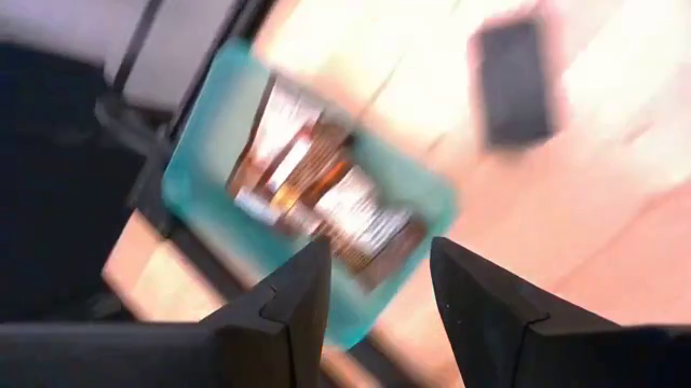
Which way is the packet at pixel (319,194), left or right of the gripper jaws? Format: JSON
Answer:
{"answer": "left"}
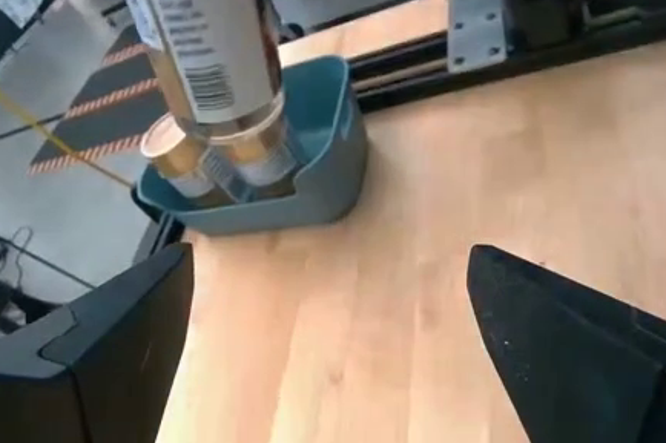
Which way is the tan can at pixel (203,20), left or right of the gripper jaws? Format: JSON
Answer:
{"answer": "left"}
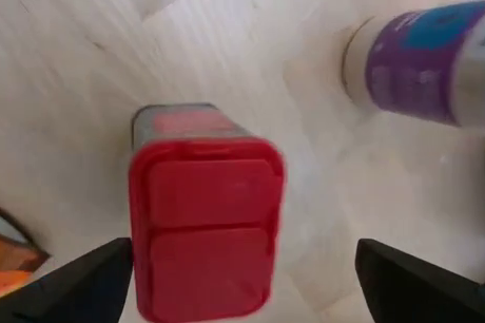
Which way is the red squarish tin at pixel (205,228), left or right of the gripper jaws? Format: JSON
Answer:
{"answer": "left"}
